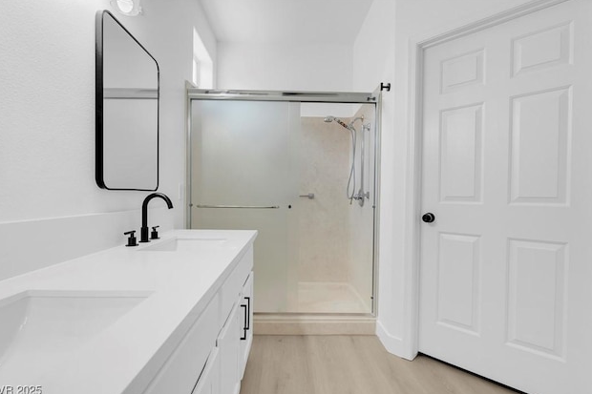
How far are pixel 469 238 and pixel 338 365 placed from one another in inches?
42.3

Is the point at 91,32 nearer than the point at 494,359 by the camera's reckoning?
Yes

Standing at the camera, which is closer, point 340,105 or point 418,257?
point 418,257

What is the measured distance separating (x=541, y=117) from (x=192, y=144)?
7.04ft

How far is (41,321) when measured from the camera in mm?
655

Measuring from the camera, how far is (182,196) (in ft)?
7.20

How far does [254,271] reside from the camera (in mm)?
2363

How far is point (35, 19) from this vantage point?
854 mm

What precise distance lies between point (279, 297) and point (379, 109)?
1623 millimetres

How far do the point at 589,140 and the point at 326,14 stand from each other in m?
2.24

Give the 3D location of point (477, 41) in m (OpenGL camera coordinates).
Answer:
(1.02, 0.88, -1.73)

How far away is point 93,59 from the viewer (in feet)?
3.71

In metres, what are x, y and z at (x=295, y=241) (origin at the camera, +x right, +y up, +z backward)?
(0.00, -0.36, -2.41)

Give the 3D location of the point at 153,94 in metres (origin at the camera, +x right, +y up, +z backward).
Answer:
(-0.78, 0.56, -1.67)

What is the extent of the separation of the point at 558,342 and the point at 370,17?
2.64 meters

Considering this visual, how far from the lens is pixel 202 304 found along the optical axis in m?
0.66

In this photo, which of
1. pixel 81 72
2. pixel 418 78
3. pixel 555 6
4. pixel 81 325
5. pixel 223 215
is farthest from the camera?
pixel 223 215

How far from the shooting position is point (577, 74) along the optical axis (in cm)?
142

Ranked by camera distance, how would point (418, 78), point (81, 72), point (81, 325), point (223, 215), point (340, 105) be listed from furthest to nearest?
point (340, 105)
point (223, 215)
point (418, 78)
point (81, 72)
point (81, 325)

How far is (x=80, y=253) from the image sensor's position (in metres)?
1.02

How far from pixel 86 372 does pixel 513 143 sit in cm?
194

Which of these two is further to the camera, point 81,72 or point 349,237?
point 349,237

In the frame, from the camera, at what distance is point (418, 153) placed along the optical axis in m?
1.92
